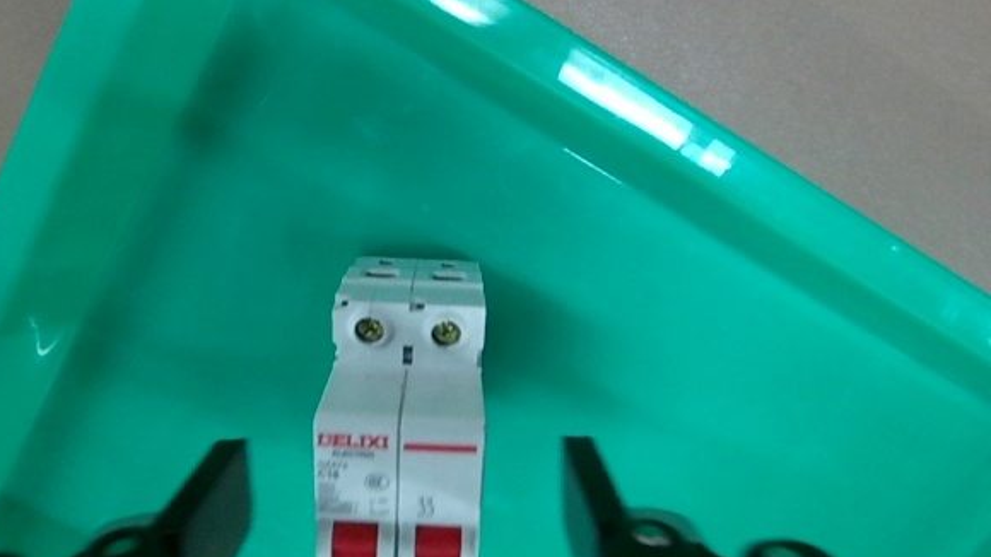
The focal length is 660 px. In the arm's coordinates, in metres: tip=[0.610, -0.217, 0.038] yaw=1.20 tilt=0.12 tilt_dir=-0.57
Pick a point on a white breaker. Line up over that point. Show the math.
White breaker: at (405, 424)
Spot straight below the gripper: (404, 460)
Error right in the image: about 0.003 m
Error up in the image: about 0.026 m
Image right, in the arm's axes = (cos(yaw), sin(yaw)) = (cos(1.20), sin(1.20)) = (0.362, 0.932)
Image up, in the arm's axes = (-sin(yaw), cos(yaw)) = (-0.932, 0.362)
Move = error right * image right + error up * image up = 0.003 * (0.362, 0.932) + 0.026 * (-0.932, 0.362) = (-0.023, 0.012) m
Target = tip + move = (0.610, -0.217) + (-0.023, 0.012) = (0.587, -0.205) m
Distance to move = sqrt((-0.023)^2 + 0.012^2) = 0.026 m
Lined up to begin with (within 0.02 m)? 0.026 >= 0.02, so no
